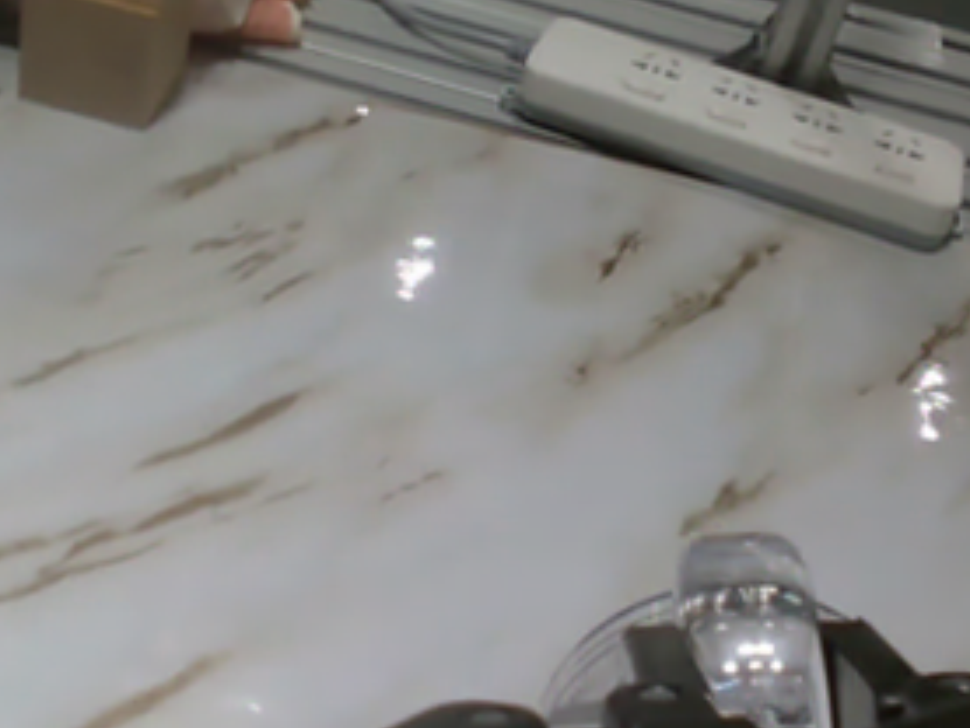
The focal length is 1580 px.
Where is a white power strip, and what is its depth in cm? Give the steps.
Position in the image: (618, 89)
Endpoints: (529, 61), (958, 202)
Size in pixels = sqrt((958 - 529)**2 + (202 - 61)**2) = 452 px
Real size ~ 21.8 cm
Distance from the camera = focal length * real size / size in pixels = 1580 * 21.8 / 452 = 76.2 cm
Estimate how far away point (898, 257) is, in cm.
75.3
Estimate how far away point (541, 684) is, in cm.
51.2
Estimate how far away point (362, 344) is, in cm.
62.5
